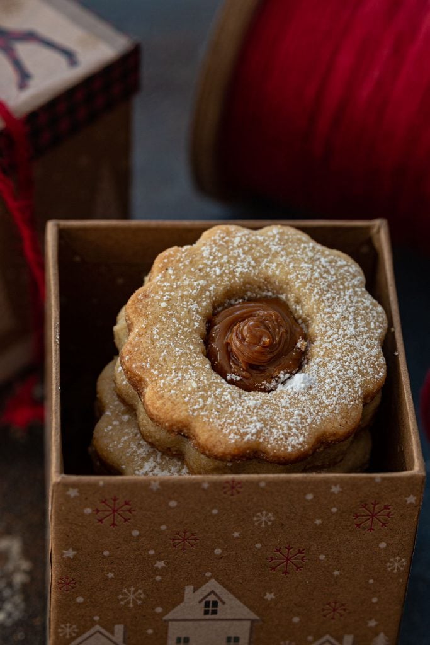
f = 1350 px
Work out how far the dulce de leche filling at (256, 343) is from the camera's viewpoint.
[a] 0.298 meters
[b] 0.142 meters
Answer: [a] 0.298 meters
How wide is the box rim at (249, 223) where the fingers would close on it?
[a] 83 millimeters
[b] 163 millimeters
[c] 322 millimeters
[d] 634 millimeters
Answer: [a] 83 millimeters
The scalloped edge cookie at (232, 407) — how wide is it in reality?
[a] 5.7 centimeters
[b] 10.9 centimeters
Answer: [a] 5.7 centimeters
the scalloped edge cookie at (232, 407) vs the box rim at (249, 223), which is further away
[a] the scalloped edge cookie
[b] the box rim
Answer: [b] the box rim
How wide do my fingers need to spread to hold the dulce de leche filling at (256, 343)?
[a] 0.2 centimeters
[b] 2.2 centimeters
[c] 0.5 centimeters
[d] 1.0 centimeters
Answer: [b] 2.2 centimeters
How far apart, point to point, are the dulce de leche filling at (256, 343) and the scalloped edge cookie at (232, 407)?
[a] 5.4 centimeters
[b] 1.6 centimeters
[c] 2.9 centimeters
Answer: [b] 1.6 centimeters
